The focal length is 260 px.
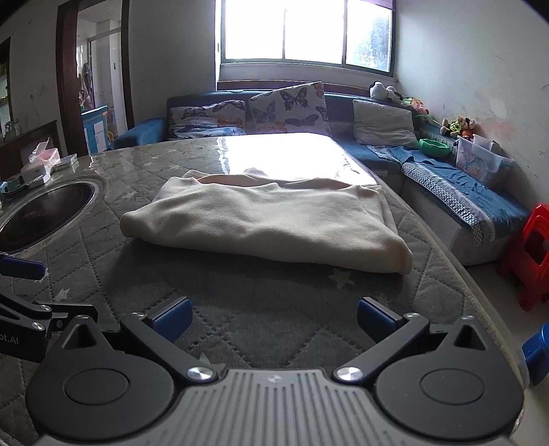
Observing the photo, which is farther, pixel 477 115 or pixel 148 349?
pixel 477 115

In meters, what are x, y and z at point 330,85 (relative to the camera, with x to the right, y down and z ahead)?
(0.573, -1.578, 2.242)

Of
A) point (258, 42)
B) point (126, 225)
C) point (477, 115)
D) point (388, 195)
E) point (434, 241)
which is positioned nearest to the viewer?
point (126, 225)

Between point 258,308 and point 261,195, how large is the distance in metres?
0.141

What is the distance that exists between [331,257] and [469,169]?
1868 mm

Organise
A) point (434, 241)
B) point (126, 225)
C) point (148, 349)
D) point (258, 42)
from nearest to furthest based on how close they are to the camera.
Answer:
point (148, 349) < point (126, 225) < point (434, 241) < point (258, 42)

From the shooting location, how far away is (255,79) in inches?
91.50

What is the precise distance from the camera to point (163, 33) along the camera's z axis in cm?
145.9

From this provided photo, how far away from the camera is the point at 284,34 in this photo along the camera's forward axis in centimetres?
214.1

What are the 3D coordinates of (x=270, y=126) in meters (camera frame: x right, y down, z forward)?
(-0.029, -0.854, 1.821)

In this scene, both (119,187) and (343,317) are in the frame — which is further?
(119,187)

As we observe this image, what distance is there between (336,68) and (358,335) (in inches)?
117.68

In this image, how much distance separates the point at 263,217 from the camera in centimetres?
24.0

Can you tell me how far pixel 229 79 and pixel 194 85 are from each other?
65.8cm

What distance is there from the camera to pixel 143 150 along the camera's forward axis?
547 millimetres

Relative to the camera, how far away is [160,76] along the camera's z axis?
5.519ft

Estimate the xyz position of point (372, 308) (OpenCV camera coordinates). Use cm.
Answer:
(4.3, 3.1, 10.3)

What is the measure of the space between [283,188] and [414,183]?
1.478 metres

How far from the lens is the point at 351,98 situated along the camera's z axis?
188.2 centimetres

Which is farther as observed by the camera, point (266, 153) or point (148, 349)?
point (266, 153)

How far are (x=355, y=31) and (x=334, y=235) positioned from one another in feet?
10.579

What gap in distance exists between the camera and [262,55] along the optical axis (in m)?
2.278

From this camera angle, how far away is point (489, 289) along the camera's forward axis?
1.035 m
